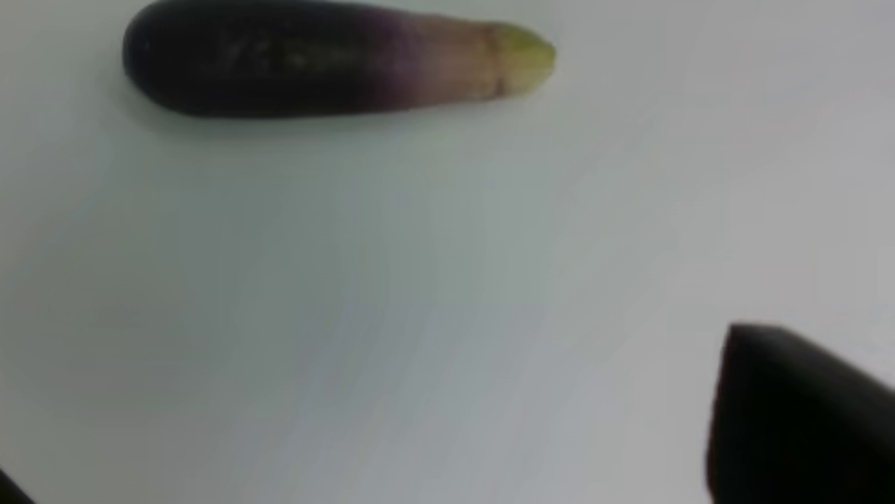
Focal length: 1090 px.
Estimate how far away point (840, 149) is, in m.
0.406
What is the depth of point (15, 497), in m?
0.357
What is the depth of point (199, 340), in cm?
37.7
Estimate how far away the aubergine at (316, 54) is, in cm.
39.8
